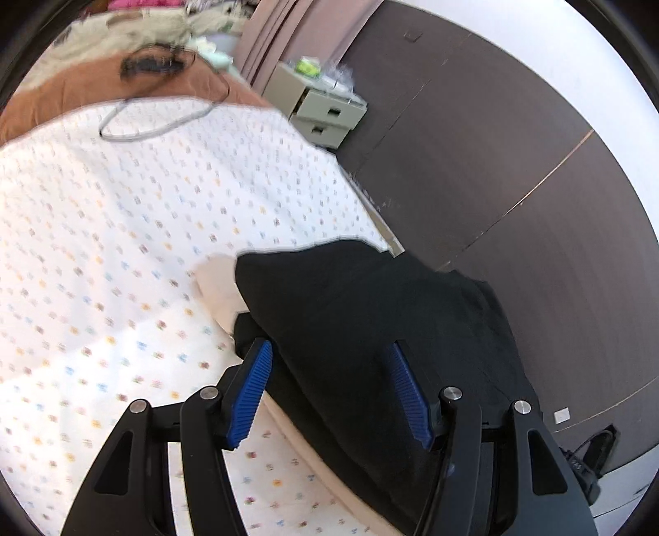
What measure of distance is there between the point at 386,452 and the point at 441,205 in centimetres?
111.7

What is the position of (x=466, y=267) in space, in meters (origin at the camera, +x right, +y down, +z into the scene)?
(0.616, -0.051, 1.005)

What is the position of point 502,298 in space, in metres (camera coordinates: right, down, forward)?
(0.756, 0.082, 0.900)

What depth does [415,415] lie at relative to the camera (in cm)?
7.5

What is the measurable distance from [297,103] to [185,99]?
75.4 centimetres

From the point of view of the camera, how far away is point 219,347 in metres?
0.194

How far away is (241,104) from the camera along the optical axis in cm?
44.0

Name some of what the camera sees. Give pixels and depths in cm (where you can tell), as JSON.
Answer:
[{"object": "white flowered sheet", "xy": [124, 248], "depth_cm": 19.0}, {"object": "large black garment", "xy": [371, 322]}, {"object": "cream cloth", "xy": [218, 285], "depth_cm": 21.0}, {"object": "brown blanket", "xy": [82, 87]}]

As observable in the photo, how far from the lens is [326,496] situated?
0.516 feet

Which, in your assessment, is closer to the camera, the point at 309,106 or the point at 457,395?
the point at 457,395

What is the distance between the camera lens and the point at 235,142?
0.368 m

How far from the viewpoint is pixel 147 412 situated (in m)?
0.059

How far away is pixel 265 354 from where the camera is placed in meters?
0.109

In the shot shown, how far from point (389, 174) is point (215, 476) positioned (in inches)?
51.68

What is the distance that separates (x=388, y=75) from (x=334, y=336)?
143.1 cm

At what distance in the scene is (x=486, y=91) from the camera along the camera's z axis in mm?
694

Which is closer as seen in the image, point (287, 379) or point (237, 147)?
point (287, 379)

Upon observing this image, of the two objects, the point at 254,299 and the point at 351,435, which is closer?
the point at 351,435
